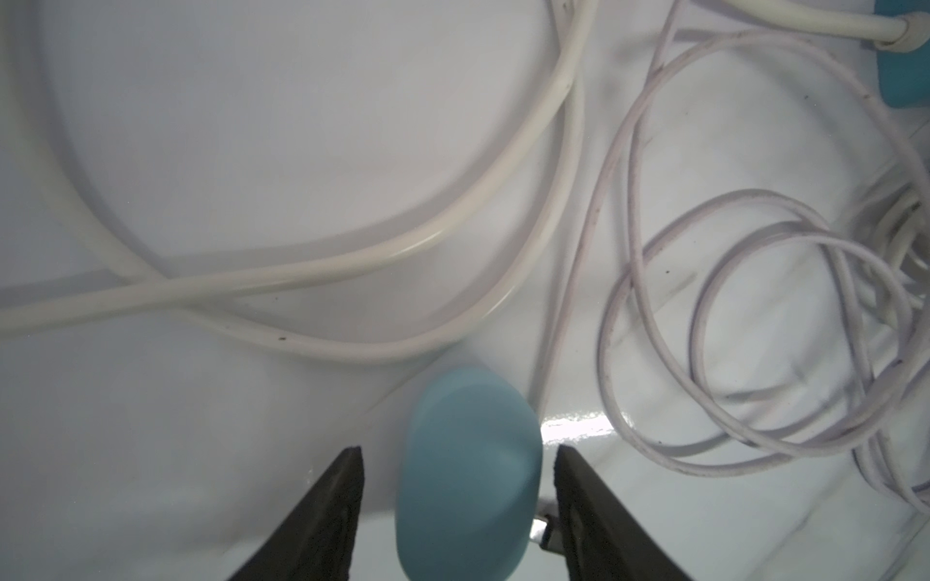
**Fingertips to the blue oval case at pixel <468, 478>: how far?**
1.7 cm

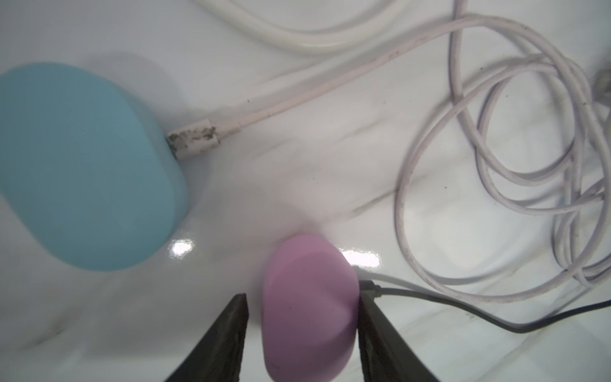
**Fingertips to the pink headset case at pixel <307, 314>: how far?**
1.6 cm

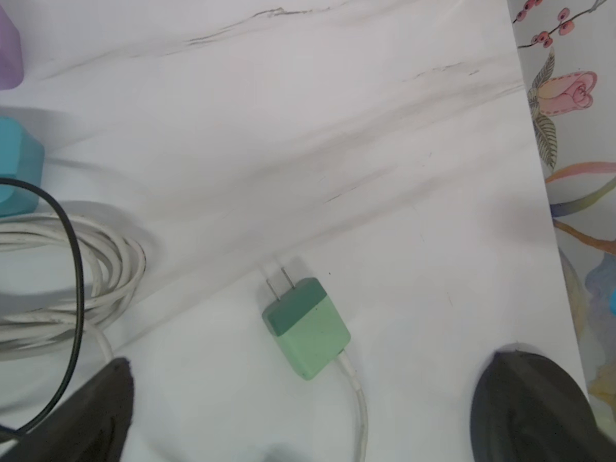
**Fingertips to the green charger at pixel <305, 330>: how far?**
12.7 cm

